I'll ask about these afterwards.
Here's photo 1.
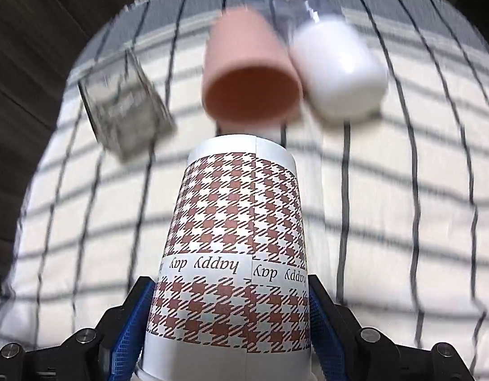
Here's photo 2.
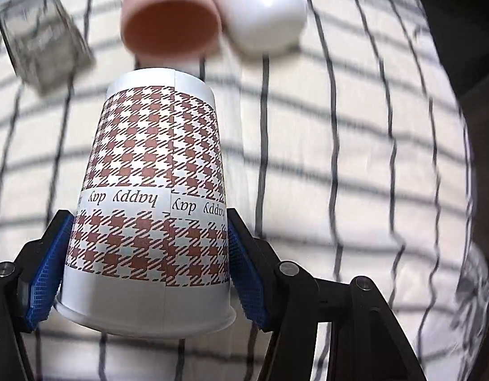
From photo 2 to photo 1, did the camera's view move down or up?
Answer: up
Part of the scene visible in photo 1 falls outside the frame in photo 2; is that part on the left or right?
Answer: left
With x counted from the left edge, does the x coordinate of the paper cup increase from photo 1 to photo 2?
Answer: no
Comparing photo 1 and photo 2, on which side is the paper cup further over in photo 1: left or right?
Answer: right
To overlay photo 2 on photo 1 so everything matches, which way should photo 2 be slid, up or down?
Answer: down
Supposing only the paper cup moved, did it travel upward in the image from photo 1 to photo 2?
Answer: yes
